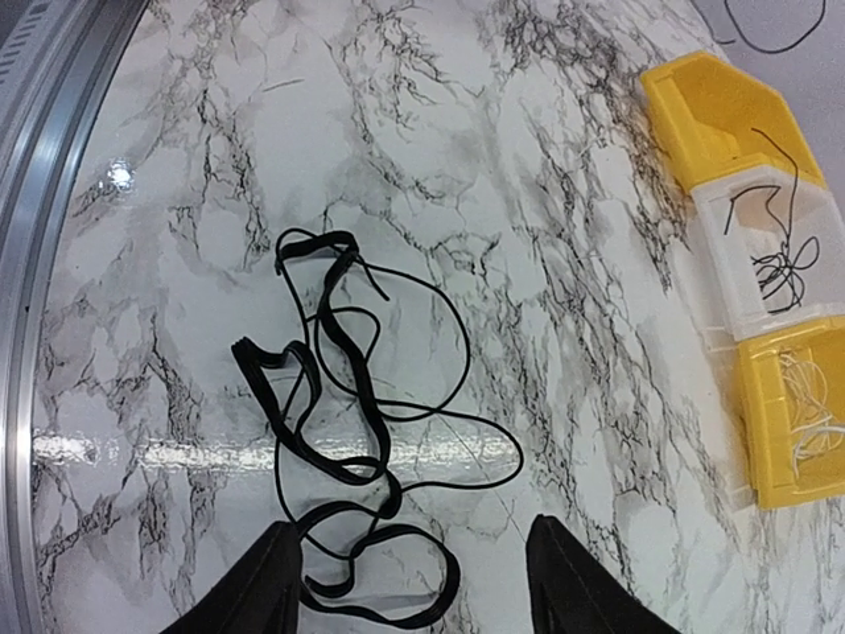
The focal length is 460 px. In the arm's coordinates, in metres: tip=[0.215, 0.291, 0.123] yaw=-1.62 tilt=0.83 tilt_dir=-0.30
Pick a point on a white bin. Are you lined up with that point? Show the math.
White bin: pixel (755, 234)
Spot straight below the gripper: (355, 507)
Offset right in the image: about 0.368 m
Offset up in the image: about 0.198 m
Image right, in the arm's axes = (cos(yaw), sin(yaw)) = (cos(-1.62), sin(-1.62)) = (-0.049, -0.999)
Image up, in the arm's axes = (-sin(yaw), cos(yaw)) = (0.999, -0.049)
Move = offset right * image right + offset up * image up = 0.368 * (-0.049, -0.999) + 0.198 * (0.999, -0.049) = (0.180, -0.377) m
Goal = tip + move = (0.215, 0.291) + (0.180, -0.377) = (0.395, -0.086) m
Distance to move = sqrt(0.180^2 + (-0.377)^2) = 0.418 m
Lined up (within 0.02 m)? 0.418 >= 0.02, so no
